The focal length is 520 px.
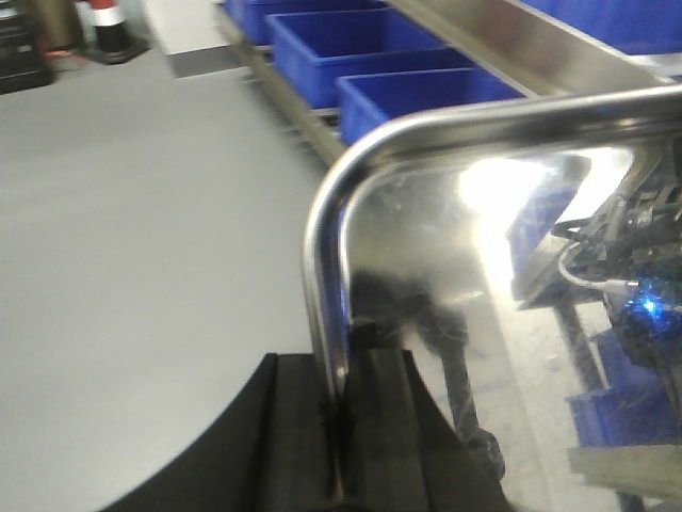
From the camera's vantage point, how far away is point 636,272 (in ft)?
0.708

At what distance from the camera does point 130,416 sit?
122.5 cm

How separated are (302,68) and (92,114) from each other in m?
1.060

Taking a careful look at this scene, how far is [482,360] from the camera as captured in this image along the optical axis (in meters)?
0.173

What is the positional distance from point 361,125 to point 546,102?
1.188 m

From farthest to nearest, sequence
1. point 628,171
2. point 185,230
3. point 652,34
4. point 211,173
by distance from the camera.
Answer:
point 211,173, point 185,230, point 652,34, point 628,171

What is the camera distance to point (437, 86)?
1507 mm

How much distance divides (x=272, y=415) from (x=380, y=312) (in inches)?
2.50

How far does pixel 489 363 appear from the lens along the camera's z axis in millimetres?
176

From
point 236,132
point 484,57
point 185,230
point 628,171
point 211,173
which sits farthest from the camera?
point 236,132

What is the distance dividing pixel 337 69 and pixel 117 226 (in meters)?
0.839

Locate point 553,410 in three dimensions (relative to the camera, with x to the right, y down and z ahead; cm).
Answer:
(7.8, 6.2, 18.3)

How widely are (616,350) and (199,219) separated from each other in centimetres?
158.9

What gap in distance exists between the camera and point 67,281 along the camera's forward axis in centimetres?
150.7

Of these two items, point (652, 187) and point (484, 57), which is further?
point (484, 57)

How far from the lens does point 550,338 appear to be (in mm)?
183

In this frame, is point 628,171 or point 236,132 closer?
point 628,171

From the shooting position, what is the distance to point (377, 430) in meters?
0.096

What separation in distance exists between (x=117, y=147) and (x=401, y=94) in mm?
1107

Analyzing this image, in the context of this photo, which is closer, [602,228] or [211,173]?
[602,228]

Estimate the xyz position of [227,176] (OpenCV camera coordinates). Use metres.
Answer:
(-0.356, -0.195, 1.864)

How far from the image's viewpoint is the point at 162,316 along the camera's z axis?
1.426 m

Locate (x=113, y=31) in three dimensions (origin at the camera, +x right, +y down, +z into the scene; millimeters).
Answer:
(-977, -911, 2420)
